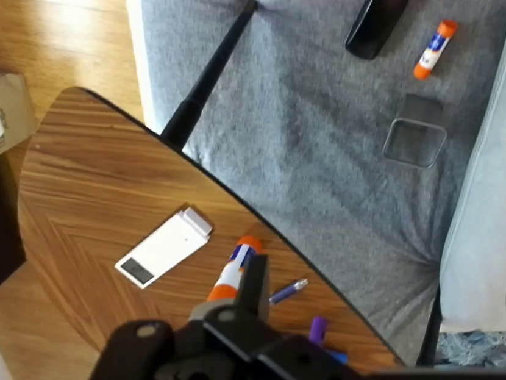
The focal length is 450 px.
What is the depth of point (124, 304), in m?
0.58
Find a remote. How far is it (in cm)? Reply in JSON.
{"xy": [164, 247], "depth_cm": 49.8}
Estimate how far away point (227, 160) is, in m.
1.00
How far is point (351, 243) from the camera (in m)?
1.05
